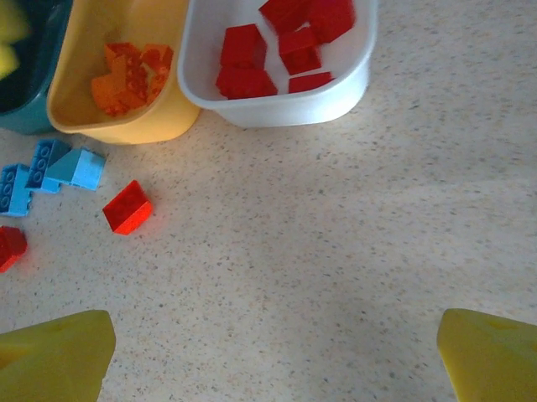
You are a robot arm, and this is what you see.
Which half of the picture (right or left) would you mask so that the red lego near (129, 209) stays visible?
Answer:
Right.
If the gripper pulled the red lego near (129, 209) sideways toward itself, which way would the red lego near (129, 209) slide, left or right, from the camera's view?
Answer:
Right.
